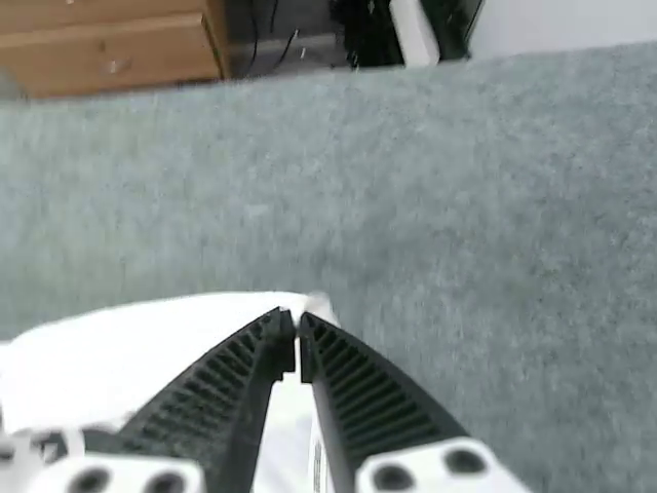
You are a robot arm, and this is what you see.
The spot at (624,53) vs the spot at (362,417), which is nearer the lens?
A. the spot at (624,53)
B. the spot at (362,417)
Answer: B
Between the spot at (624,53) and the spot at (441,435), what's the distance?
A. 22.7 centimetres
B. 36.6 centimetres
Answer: B
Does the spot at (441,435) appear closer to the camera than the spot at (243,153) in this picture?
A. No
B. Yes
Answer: B
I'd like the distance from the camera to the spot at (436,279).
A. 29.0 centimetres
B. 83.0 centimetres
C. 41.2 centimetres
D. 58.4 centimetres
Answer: A
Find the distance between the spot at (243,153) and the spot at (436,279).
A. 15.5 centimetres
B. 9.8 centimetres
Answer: A
